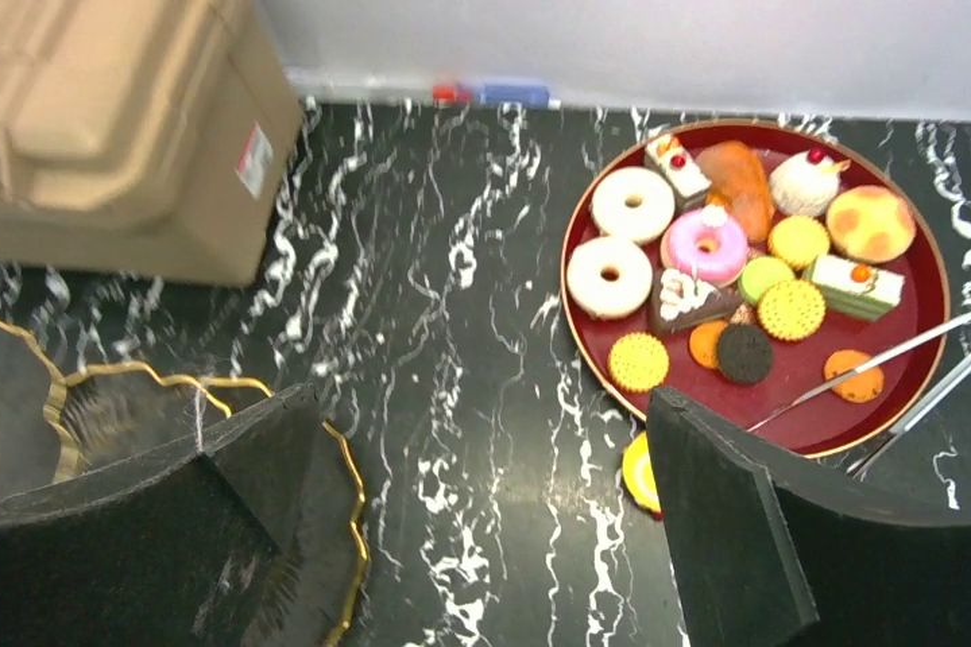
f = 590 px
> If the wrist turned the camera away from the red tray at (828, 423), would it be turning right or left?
left
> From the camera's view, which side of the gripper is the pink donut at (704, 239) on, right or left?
right
